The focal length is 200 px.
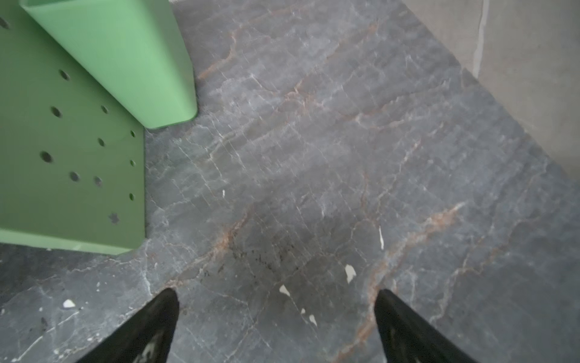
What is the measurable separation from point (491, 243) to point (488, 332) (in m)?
0.05

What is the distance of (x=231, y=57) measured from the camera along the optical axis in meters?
0.24

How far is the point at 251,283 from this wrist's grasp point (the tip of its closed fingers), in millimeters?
57

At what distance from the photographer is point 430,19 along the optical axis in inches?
9.42

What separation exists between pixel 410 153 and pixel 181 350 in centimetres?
22.1

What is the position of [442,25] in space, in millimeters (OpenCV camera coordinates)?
(193, -172, 240)

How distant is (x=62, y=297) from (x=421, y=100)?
337mm

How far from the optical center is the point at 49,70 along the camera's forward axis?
4.56 inches

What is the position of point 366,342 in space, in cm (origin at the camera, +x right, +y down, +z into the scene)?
(5.5, 9.4, 12.8)

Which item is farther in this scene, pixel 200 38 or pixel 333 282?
pixel 200 38

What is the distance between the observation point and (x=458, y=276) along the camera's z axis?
0.14m

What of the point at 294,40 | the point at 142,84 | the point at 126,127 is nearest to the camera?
the point at 142,84

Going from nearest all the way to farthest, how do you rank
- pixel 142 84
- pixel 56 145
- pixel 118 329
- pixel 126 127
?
pixel 118 329
pixel 56 145
pixel 142 84
pixel 126 127

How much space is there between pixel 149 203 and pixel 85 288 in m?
0.07

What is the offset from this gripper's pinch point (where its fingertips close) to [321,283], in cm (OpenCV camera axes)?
(2.9, 1.6, 4.7)

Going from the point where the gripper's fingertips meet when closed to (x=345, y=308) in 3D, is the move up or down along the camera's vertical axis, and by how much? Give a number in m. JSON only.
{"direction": "down", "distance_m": 0.028}

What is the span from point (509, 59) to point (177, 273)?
1.238ft

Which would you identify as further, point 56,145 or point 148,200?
point 148,200

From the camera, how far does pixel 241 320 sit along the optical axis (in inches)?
5.41

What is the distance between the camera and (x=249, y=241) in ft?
0.51

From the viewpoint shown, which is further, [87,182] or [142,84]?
[142,84]

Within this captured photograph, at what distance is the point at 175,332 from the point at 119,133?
0.15 meters

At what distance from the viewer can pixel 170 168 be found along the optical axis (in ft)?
0.61

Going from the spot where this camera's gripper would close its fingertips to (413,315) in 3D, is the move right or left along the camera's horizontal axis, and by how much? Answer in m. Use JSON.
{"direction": "right", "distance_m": 0.049}

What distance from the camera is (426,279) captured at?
0.14 meters

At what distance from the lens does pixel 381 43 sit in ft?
0.74

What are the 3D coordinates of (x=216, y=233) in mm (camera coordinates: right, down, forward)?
(-49, 38, 161)
